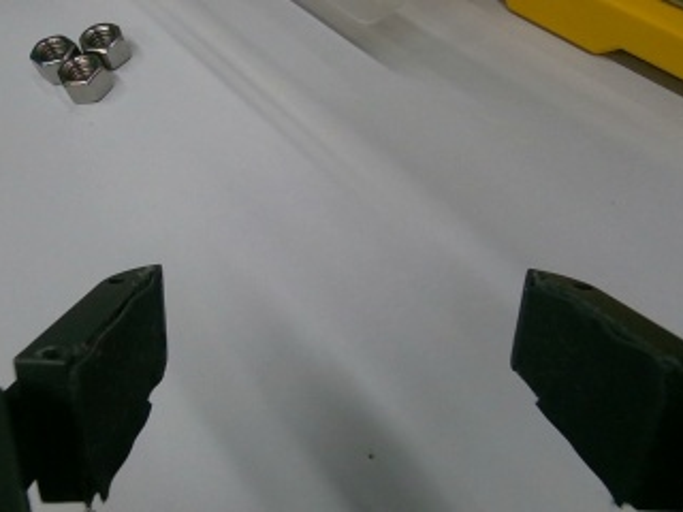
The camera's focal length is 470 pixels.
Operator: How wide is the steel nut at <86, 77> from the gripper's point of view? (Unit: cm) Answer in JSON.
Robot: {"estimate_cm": 2.1}
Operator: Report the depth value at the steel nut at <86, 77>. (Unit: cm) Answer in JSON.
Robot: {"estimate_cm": 22.5}
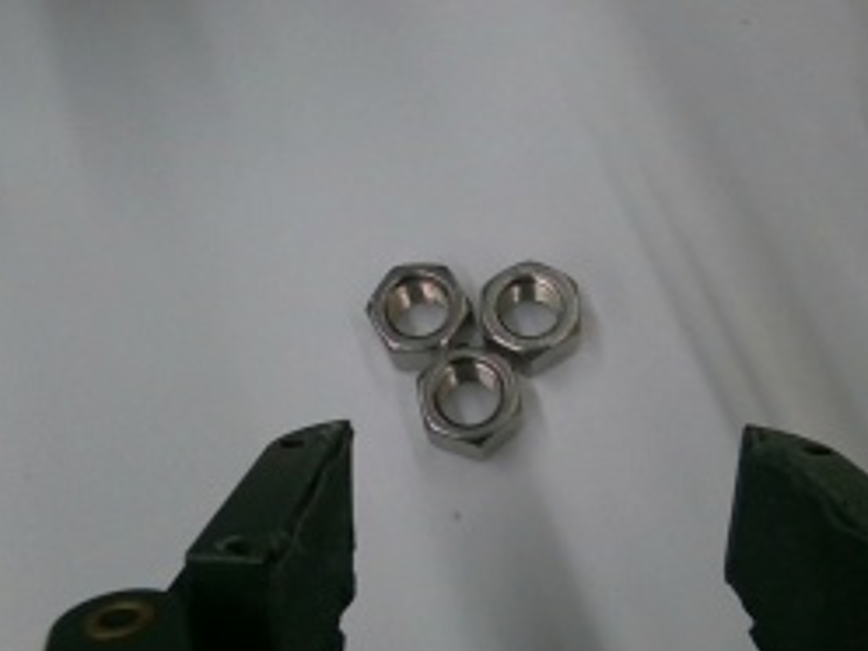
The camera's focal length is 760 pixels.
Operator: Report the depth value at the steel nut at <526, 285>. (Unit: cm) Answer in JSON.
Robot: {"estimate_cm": 16.9}
